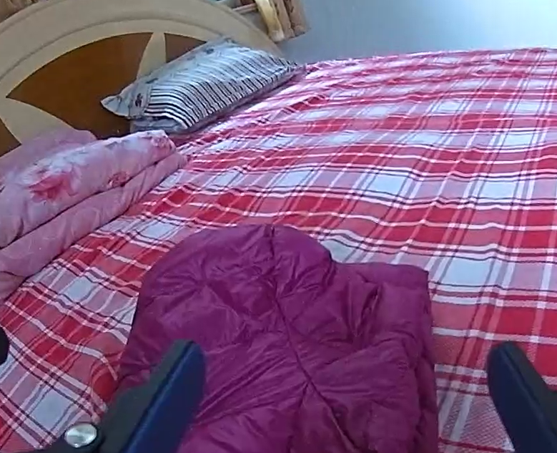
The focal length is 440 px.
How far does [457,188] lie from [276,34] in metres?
1.504

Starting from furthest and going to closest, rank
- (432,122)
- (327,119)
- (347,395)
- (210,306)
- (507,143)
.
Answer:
(327,119), (432,122), (507,143), (210,306), (347,395)

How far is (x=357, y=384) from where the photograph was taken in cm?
23.2

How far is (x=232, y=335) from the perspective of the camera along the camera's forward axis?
29.8 cm

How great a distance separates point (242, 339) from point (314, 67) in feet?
4.512

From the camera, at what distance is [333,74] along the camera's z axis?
1.350 meters

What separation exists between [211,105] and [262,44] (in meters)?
0.730

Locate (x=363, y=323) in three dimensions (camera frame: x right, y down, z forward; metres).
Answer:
(0.058, 0.067, 0.293)

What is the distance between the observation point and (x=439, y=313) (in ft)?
1.140

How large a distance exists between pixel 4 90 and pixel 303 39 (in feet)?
5.915

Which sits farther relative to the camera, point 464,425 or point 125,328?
point 125,328

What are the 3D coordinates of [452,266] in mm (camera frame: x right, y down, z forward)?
(165, 39, 393)

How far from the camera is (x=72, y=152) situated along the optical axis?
787mm

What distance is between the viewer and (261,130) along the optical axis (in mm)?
958

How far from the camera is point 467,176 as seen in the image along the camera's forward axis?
1.740 feet

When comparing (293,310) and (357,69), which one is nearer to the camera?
(293,310)

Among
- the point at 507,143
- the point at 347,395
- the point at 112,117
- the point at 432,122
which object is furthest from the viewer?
the point at 112,117

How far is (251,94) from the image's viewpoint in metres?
1.292

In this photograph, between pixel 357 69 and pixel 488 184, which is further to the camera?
pixel 357 69

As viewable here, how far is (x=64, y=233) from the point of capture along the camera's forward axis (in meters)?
0.708

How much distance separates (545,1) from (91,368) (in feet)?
7.246

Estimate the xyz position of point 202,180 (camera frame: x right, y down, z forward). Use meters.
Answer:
(-0.139, -0.083, 0.789)

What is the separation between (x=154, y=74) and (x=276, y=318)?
1.199 metres
